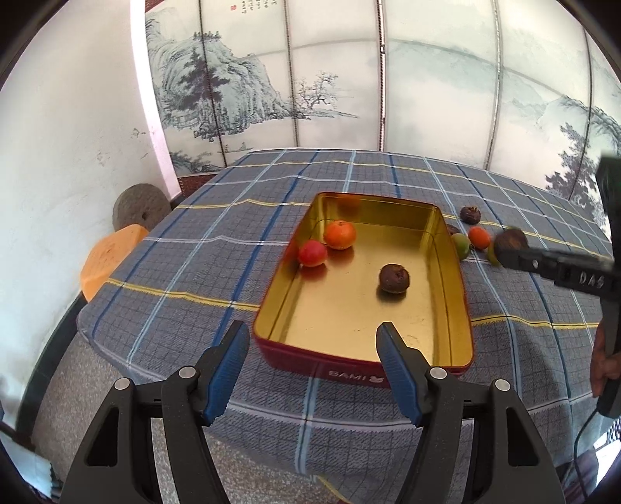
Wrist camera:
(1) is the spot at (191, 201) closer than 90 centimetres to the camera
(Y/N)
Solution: Y.
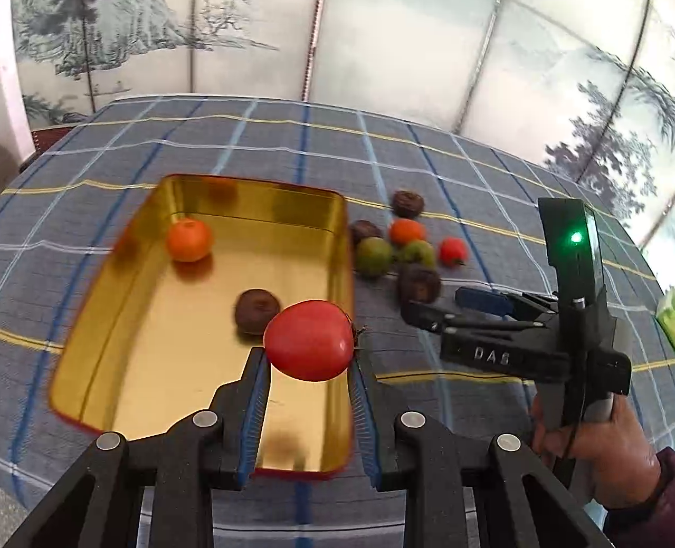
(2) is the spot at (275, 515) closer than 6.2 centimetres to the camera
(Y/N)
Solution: N.
